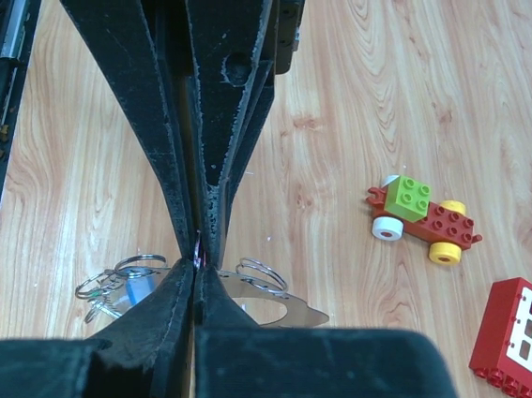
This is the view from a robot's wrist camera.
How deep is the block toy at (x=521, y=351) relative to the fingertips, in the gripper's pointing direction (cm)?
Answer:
Approx. 5.7 cm.
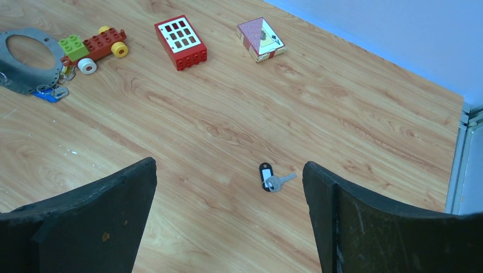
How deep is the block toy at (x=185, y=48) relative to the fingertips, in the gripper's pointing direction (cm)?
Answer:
Approx. 32.6 cm.
